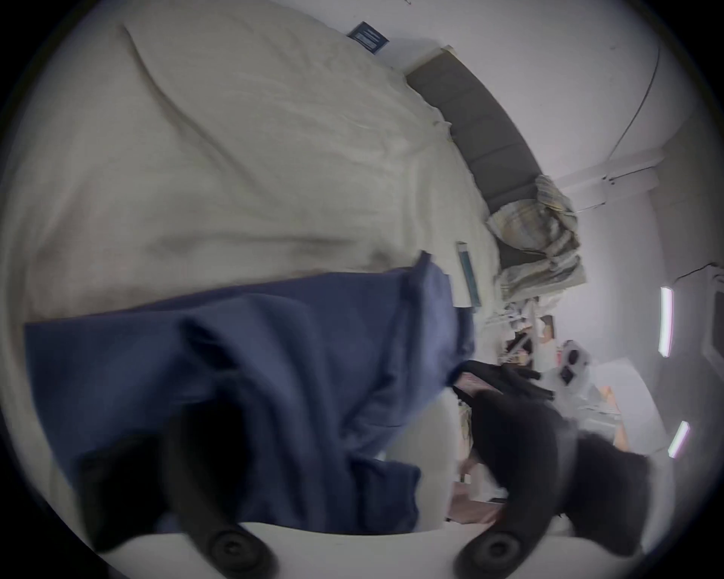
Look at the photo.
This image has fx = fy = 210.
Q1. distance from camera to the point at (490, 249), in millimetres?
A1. 582

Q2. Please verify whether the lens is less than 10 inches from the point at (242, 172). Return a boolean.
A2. true

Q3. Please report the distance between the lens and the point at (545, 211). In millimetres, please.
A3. 468

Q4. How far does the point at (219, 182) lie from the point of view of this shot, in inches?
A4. 4.3

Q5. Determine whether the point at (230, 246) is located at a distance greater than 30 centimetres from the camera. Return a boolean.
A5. false

